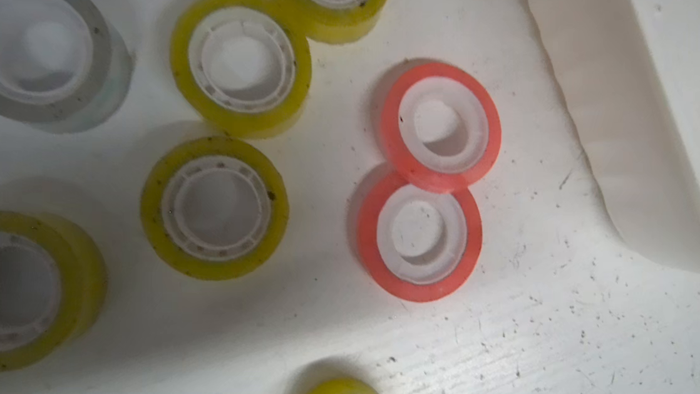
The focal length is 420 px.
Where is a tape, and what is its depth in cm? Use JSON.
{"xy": [4, 282], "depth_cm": 14.6}
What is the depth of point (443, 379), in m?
0.186
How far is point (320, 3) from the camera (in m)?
0.162
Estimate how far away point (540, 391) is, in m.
0.197
